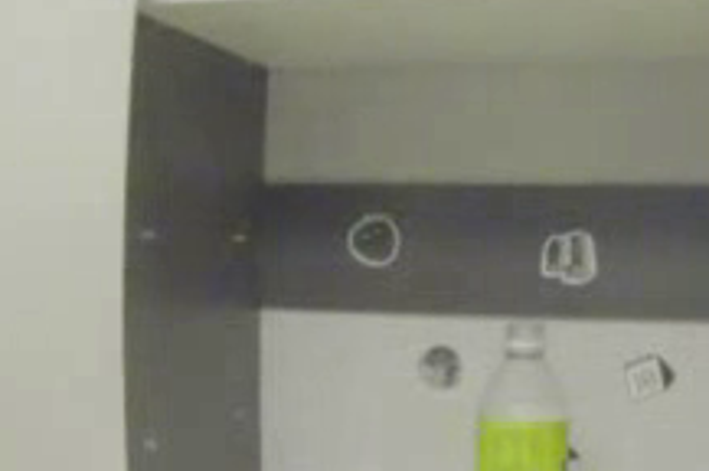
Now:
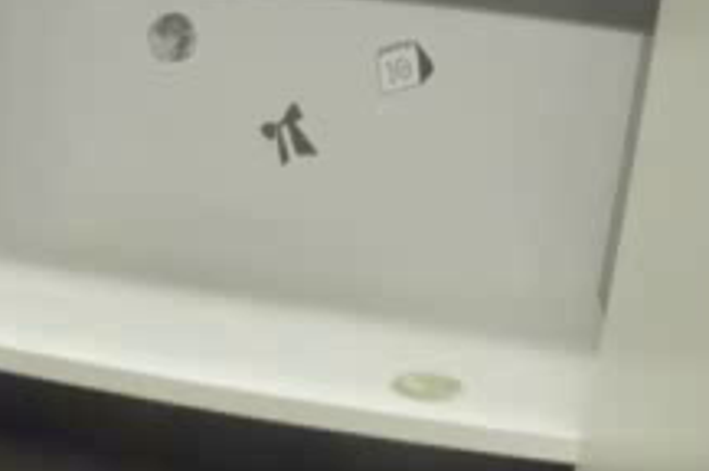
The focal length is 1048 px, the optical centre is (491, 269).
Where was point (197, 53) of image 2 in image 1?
[464, 380]
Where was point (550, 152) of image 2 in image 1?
out of view
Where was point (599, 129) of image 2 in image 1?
out of view
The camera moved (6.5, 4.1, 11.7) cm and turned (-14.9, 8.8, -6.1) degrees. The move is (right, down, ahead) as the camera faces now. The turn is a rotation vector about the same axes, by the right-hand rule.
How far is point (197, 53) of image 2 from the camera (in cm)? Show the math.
Match in image 1: (464, 380)
Lens distortion: too large to triangulate
Estimated depth ≈ 72.1 cm
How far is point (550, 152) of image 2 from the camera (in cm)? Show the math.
Match in image 1: out of view, so can't triangulate
Estimated depth ≈ 72.2 cm
